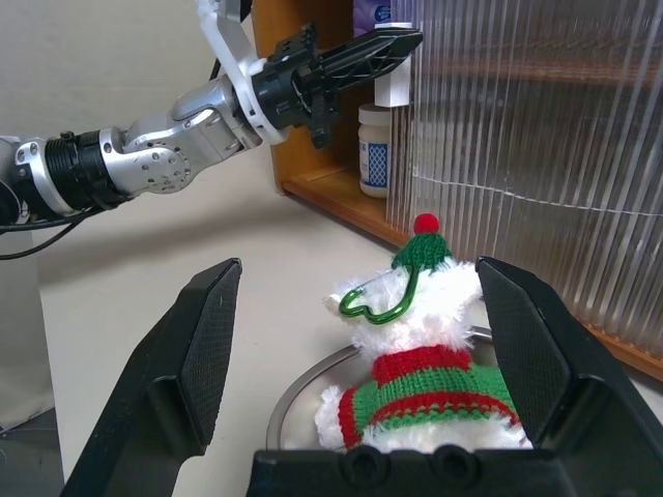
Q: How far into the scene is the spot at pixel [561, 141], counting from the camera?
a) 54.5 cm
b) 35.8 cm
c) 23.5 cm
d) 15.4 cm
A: c
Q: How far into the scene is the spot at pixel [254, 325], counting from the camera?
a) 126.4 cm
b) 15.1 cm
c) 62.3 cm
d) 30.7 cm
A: d
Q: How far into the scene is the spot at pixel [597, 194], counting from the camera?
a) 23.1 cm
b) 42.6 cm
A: a
